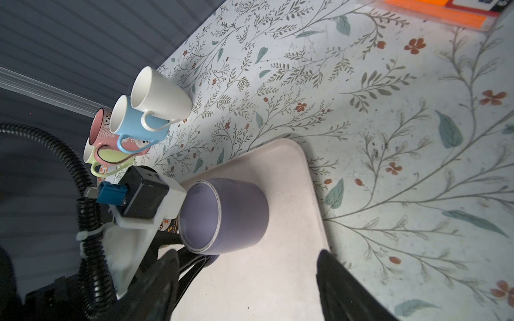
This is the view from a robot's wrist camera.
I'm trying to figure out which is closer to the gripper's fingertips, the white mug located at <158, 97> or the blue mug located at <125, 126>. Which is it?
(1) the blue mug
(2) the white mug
2
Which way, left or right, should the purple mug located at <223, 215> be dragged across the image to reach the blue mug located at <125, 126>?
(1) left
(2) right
1
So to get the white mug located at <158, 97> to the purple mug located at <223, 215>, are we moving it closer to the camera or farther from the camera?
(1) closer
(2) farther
1
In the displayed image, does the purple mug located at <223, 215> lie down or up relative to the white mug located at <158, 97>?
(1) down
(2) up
1
